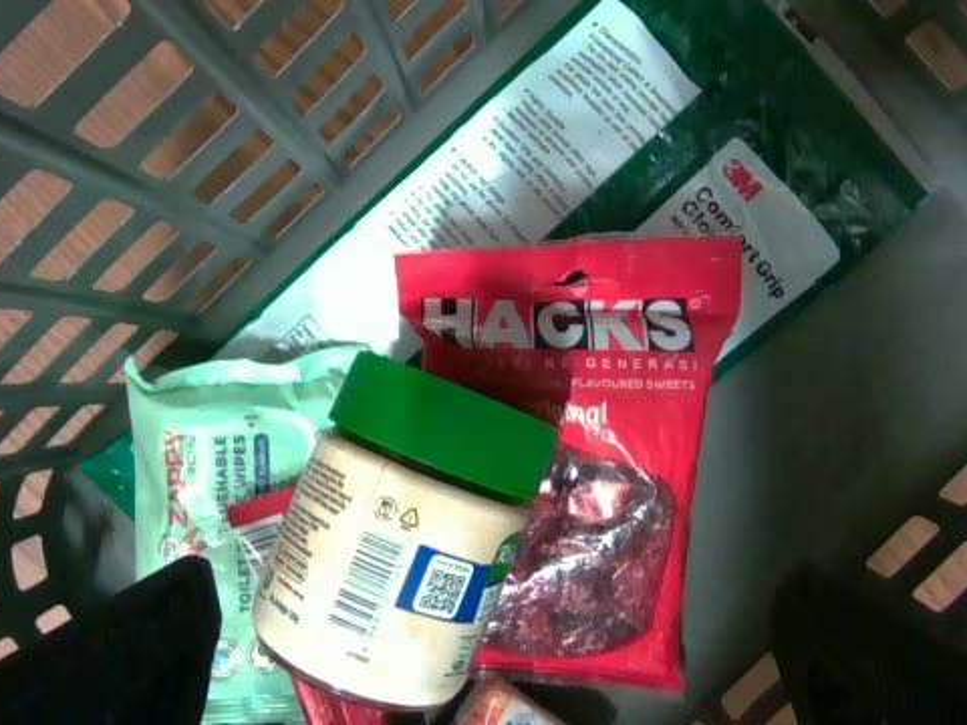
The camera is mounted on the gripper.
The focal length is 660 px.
In the end effector's own frame, reaching the grey basket at pixel column 43, row 240 takes a move of 99 millimetres left, 33 millimetres up and 71 millimetres forward.
